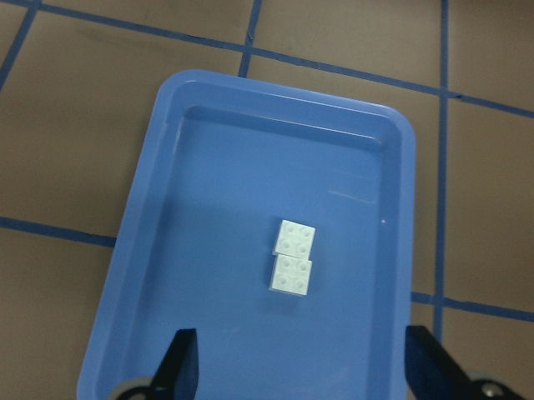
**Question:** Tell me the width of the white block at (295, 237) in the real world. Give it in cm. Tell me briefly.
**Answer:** My estimate is 3 cm.

